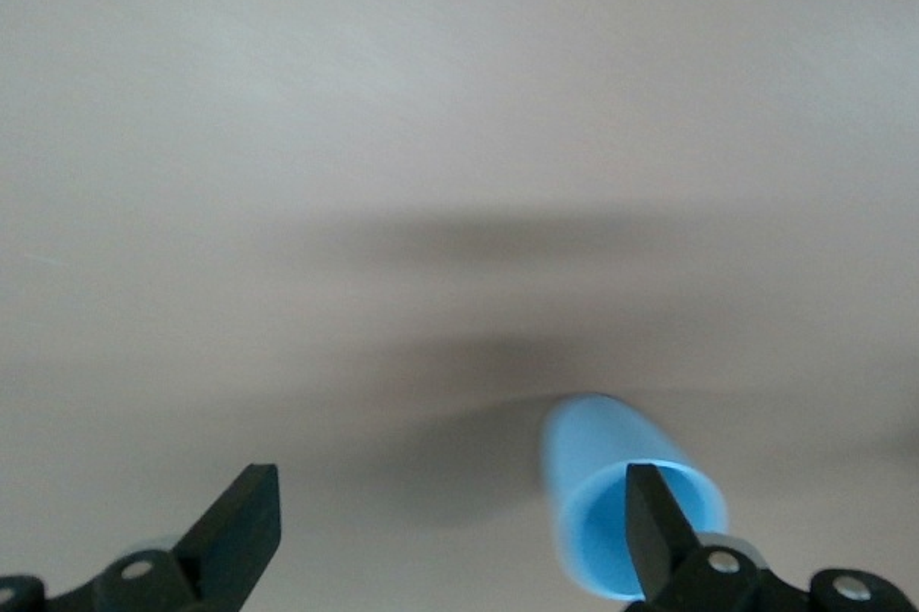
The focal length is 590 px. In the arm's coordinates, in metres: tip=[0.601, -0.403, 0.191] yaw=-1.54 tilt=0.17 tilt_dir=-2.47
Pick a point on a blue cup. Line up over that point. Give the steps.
Blue cup: at (596, 433)
Spot straight below the gripper: (439, 282)
Gap right in the image: about 0.083 m
Gap up in the image: about -0.074 m
Image right, in the arm's axes = (cos(yaw), sin(yaw)) = (cos(-1.54), sin(-1.54)) = (0.031, -1.000)
Image up, in the arm's axes = (-sin(yaw), cos(yaw)) = (1.000, 0.031)
Move = gap right * image right + gap up * image up = 0.083 * (0.031, -1.000) + (-0.074) * (1.000, 0.031) = (-0.071, -0.085) m
New position = tip + move = (0.601, -0.403) + (-0.071, -0.085) = (0.530, -0.488) m
Length of the move = sqrt((-0.071)^2 + (-0.085)^2) = 0.111 m
Lined up already (within 0.02 m)? 0.111 >= 0.02, so no
